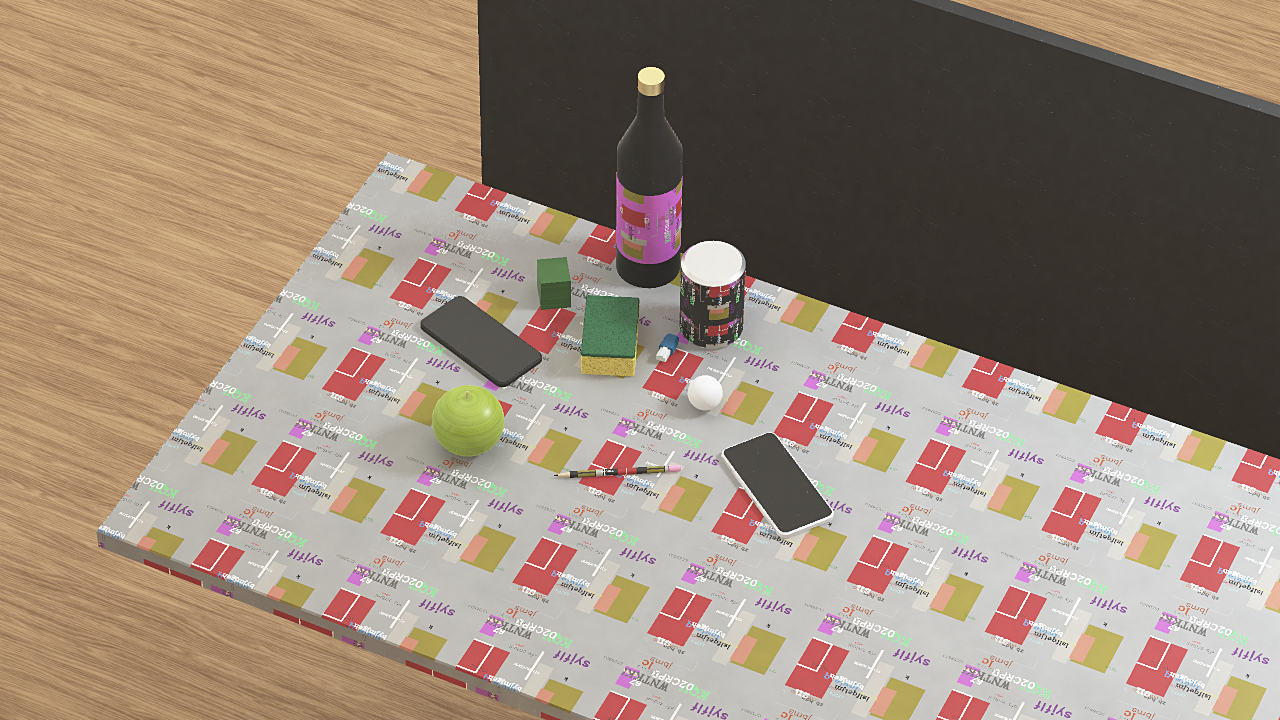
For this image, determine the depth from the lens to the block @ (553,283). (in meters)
About 4.79 m.
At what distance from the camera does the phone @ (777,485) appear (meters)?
About 4.62 m.
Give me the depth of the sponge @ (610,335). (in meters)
About 4.74 m.
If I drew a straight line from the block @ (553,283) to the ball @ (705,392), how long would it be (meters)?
About 0.24 m.
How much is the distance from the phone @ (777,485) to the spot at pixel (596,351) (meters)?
About 0.27 m.
